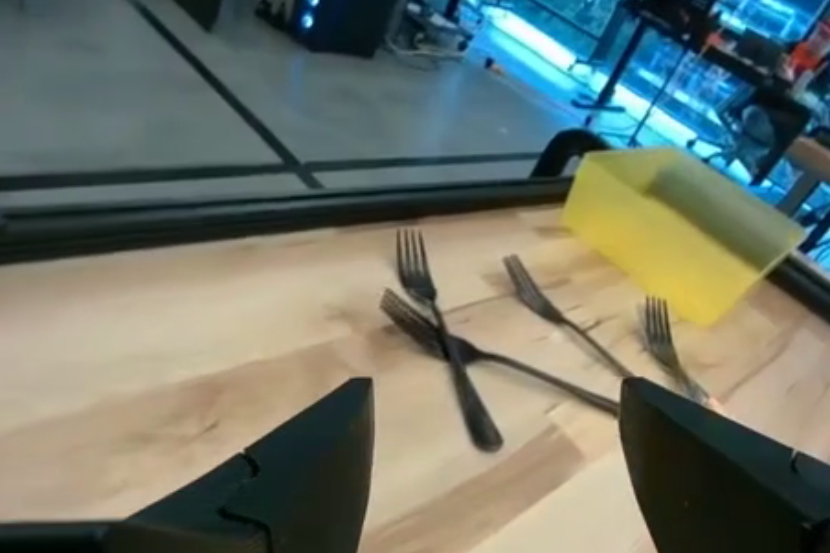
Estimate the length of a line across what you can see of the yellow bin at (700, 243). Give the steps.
Real span: about 17.8 cm
Edges: (580, 163), (756, 281)
Span in the image = sqrt((756 - 580)^2 + (281 - 163)^2) = 212 px
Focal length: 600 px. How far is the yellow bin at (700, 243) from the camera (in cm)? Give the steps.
Depth = focal length * real span / span in the image = 600 * 17.8 / 212 = 50.4 cm
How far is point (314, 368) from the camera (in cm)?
30.5
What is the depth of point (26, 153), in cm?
163.9
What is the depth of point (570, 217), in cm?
56.1
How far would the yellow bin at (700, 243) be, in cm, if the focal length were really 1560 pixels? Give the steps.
Depth = focal length * real span / span in the image = 1560 * 17.8 / 212 = 131.0 cm
